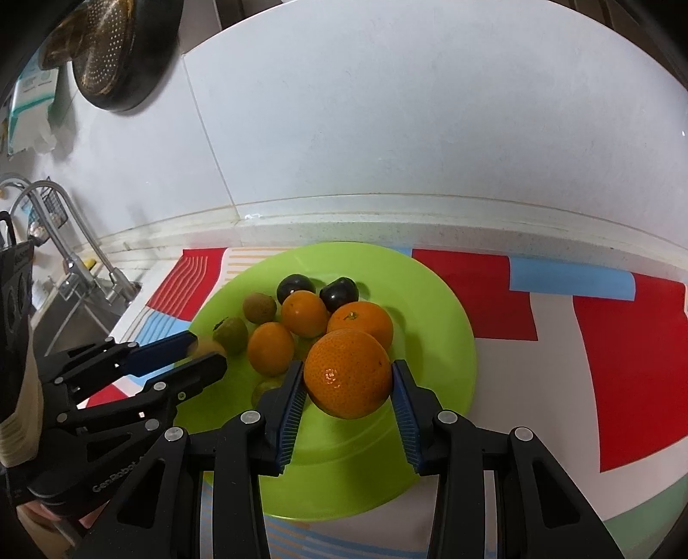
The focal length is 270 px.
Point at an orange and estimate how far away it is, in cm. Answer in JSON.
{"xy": [347, 371], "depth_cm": 10.0}
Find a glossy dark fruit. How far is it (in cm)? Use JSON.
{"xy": [297, 282], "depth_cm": 20.0}
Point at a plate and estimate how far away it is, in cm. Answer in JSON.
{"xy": [347, 468], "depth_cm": 11.8}
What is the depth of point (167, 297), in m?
0.260
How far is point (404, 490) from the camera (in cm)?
10.0
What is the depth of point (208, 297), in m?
0.255
